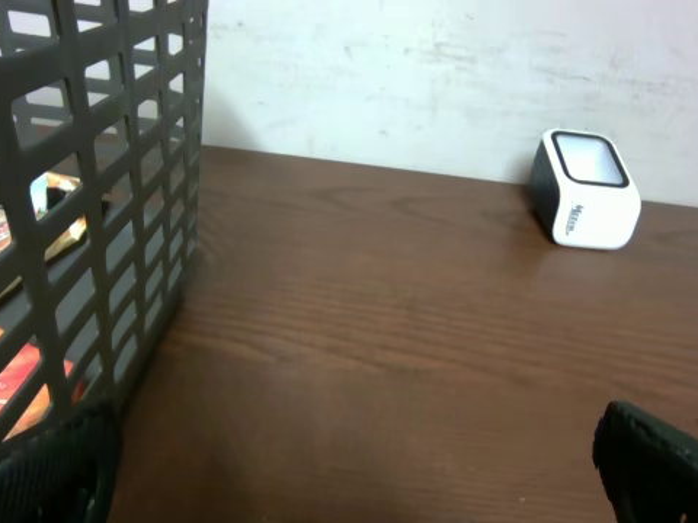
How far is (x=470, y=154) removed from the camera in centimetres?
58.3

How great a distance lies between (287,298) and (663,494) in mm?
312

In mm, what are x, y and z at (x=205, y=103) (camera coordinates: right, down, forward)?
(-171, -189, 570)

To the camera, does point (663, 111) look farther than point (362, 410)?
Yes

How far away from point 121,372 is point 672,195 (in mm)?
656

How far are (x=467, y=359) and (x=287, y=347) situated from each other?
127 millimetres

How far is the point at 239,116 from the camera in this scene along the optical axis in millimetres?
576

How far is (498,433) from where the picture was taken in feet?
0.934

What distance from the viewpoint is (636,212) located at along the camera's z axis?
0.458 meters

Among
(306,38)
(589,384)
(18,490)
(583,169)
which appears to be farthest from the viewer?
(306,38)

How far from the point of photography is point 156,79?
0.685 ft

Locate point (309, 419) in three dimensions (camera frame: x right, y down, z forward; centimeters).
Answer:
(-2.4, 9.4, 28.1)

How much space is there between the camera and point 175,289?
1.080 feet

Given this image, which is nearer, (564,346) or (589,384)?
(589,384)

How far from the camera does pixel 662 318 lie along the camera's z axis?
0.396m

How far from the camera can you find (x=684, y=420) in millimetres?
306

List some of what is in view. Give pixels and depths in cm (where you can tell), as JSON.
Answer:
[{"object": "scanner", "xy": [588, 189], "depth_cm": 45.4}, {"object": "basket", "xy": [130, 173]}]

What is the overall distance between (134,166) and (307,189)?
1.065 ft
